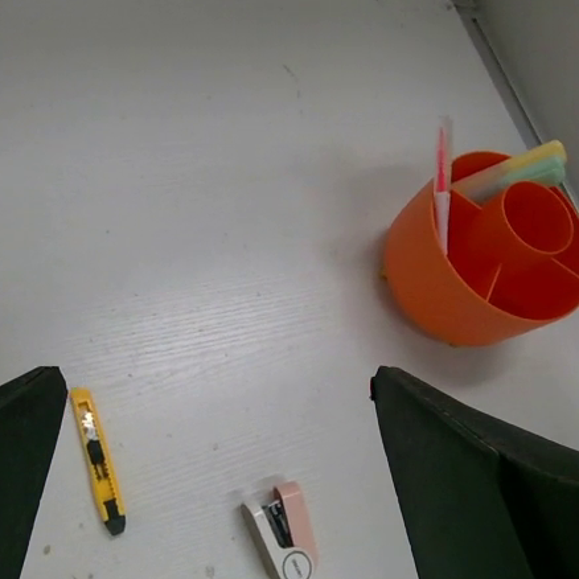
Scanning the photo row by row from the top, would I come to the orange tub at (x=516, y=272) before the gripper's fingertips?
yes

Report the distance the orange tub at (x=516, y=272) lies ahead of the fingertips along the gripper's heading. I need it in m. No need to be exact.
roughly 0.20 meters

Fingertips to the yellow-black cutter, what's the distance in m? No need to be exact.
roughly 0.24 meters

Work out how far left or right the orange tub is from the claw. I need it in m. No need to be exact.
right by 0.22 meters

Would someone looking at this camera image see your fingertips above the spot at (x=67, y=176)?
no

